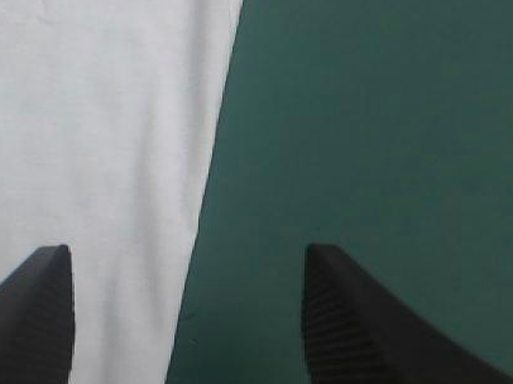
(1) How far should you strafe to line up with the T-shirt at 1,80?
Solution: 8.9 cm to the left
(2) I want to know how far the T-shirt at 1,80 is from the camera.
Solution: 31.3 cm
